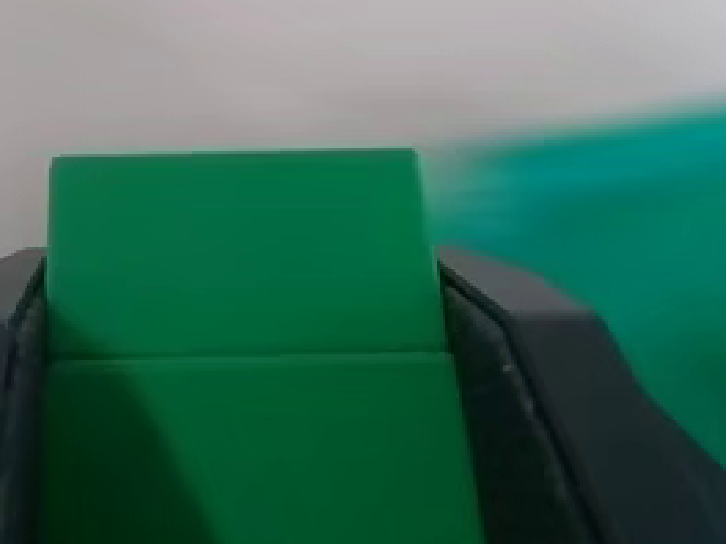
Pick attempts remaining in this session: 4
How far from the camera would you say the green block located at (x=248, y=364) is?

3.2in

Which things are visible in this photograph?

A green block, dark gripper fingers, a blurred teal area and a pale grey surface

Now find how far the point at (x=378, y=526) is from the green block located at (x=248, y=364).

0.6in

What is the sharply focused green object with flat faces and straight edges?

It is a green block.

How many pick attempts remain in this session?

4 pick attempts

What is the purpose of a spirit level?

A spirit level is used to check whether a surface is horizontal or vertical.

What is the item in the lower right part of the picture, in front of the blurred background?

A dark gripper finger

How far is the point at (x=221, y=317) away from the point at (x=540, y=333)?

0.9in

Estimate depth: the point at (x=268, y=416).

3.1in

